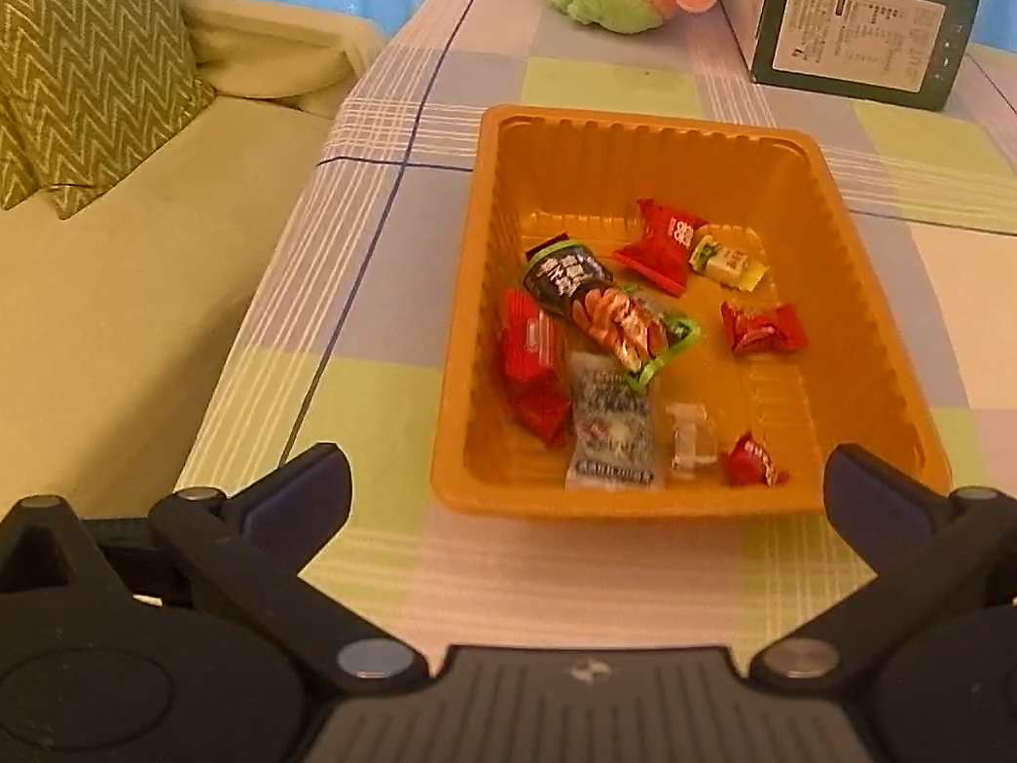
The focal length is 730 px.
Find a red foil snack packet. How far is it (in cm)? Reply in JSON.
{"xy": [529, 337], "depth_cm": 32.6}
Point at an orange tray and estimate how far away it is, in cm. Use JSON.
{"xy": [551, 169], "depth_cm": 45.7}
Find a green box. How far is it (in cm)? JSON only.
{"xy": [876, 24], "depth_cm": 58.8}
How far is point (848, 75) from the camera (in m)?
0.62
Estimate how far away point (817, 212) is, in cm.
41.6
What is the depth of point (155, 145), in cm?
102.7
